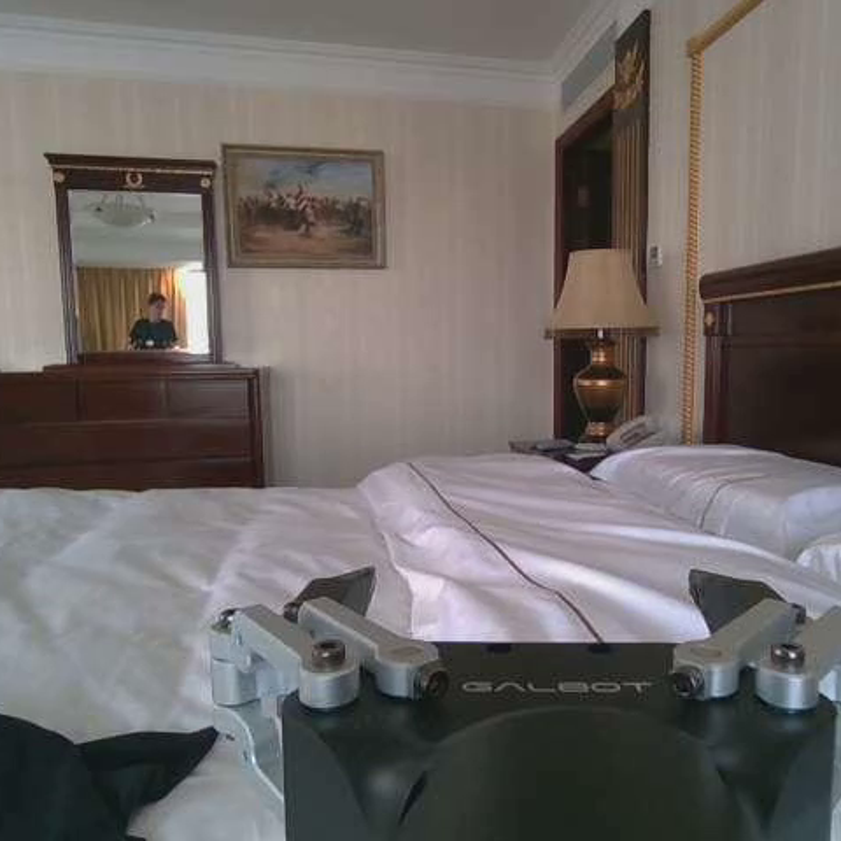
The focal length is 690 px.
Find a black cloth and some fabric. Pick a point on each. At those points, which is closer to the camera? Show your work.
Black cloth: at (148, 332), depth ≈ 338.2 cm
Fabric: at (771, 500), depth ≈ 132.6 cm
Compare the depths: 132.6 < 338.2
Closer: fabric
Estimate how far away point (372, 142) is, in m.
3.554
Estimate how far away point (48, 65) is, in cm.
318.3
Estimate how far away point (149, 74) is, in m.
3.286
